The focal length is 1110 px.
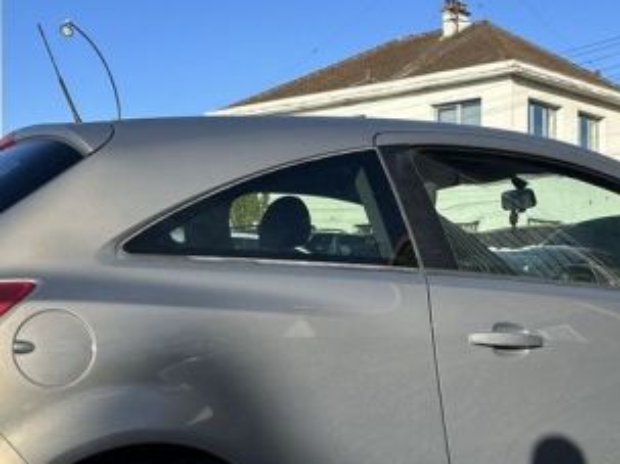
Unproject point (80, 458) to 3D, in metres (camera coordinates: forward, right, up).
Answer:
(2.74, -0.57, -0.56)

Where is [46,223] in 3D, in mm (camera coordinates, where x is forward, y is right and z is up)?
(2962, -702, 21)

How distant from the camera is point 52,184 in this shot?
3.05 m

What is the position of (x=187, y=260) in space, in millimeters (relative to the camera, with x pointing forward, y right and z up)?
(3025, -334, -79)

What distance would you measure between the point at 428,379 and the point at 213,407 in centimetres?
65

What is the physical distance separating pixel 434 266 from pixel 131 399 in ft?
3.34

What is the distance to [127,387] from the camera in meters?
2.80

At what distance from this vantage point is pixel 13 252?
9.49 feet

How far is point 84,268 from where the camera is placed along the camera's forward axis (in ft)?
9.51

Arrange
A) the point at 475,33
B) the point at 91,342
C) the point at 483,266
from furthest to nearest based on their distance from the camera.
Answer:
the point at 475,33
the point at 483,266
the point at 91,342

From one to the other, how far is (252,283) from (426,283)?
0.54 metres

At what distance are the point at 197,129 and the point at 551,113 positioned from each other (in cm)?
2892

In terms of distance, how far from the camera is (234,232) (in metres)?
3.15

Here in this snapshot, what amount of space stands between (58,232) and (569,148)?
185 cm

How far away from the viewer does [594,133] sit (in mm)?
33417

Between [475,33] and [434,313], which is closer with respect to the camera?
[434,313]

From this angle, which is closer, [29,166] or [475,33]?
[29,166]

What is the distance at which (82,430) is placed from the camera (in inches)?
107

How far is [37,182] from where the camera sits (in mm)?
3087

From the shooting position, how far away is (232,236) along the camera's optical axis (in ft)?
10.3

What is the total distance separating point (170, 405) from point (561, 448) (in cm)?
125

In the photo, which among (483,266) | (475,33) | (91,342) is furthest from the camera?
(475,33)

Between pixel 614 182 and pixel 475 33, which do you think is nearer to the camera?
pixel 614 182
